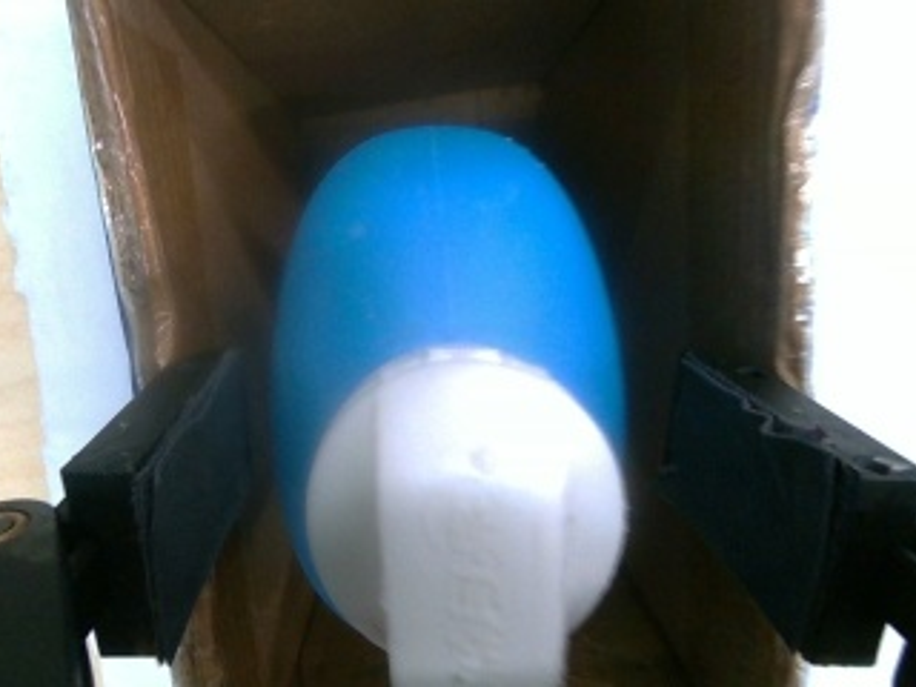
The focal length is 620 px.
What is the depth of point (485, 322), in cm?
7.0
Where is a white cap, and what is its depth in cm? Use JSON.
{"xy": [468, 508], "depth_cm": 5.5}
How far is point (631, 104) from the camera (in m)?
0.135
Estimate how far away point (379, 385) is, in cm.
6.0
